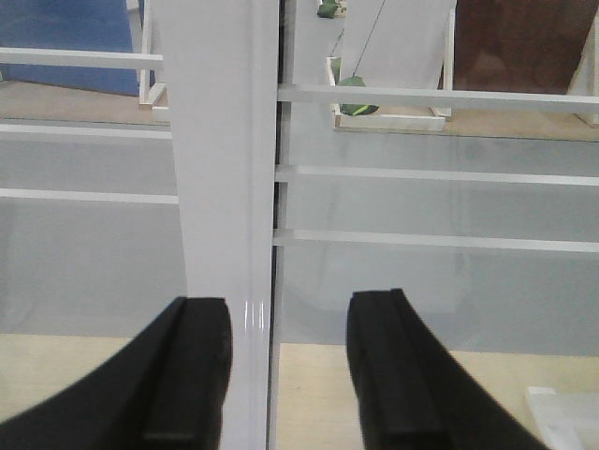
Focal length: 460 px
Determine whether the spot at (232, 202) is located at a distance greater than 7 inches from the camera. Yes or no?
Yes
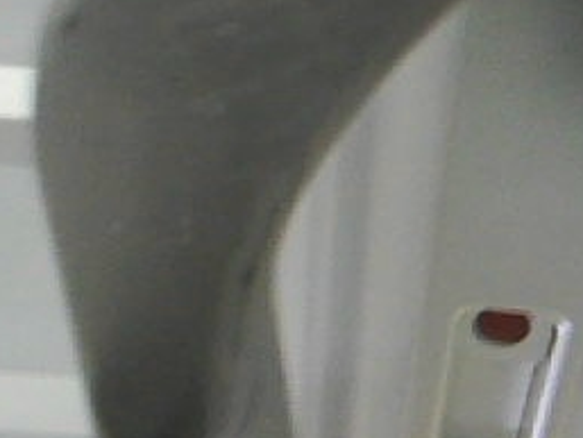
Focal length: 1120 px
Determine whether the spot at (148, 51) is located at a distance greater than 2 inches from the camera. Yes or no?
Yes
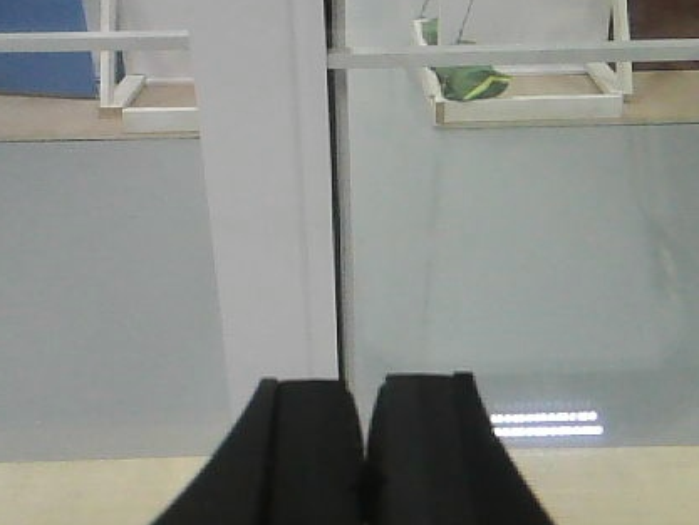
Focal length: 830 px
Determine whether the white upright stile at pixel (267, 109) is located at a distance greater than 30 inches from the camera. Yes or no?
No
